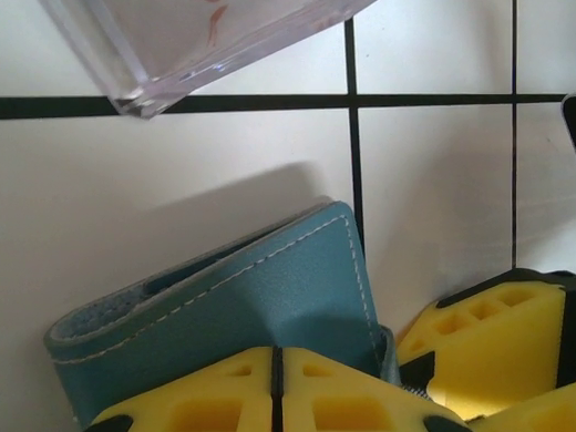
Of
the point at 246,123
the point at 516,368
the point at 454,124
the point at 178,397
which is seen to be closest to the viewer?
the point at 178,397

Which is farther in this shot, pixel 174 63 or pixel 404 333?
pixel 404 333

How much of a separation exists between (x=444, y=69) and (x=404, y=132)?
32 millimetres

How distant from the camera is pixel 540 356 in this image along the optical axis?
0.464 ft

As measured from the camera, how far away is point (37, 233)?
78 millimetres

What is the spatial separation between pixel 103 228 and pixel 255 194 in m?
0.04

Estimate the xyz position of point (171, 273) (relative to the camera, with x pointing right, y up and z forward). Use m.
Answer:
(-0.025, -0.012, 0.094)

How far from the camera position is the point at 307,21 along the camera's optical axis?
69mm

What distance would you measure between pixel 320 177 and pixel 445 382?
75 mm

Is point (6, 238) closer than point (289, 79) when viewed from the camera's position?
Yes

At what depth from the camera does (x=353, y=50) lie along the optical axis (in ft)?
0.41

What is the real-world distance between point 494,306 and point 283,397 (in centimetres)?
10.0

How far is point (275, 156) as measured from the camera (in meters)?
0.11

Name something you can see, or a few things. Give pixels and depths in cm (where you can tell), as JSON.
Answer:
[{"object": "clear box", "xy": [230, 7]}, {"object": "card holder", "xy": [253, 295], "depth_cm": 8.9}]

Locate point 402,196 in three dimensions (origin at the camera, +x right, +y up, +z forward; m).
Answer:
(0.038, 0.006, 0.145)

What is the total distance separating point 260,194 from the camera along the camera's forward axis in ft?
0.36

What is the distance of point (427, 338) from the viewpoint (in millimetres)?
142

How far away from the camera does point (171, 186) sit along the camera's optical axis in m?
0.09
